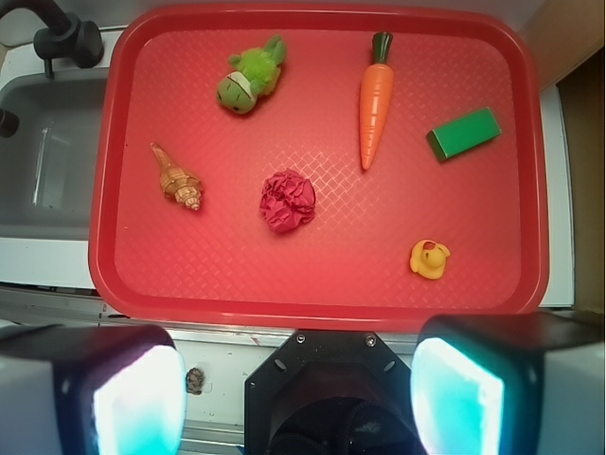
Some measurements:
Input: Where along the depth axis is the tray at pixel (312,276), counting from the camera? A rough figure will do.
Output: 26 centimeters
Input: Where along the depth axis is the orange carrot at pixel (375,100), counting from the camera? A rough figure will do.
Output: 26 centimeters
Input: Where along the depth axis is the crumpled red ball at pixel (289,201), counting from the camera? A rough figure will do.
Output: 25 centimeters
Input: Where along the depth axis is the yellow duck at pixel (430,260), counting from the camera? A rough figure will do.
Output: 25 centimeters
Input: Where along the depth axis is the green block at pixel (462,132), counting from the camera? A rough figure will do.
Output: 26 centimeters
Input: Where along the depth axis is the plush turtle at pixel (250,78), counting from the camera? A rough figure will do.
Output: 26 centimeters
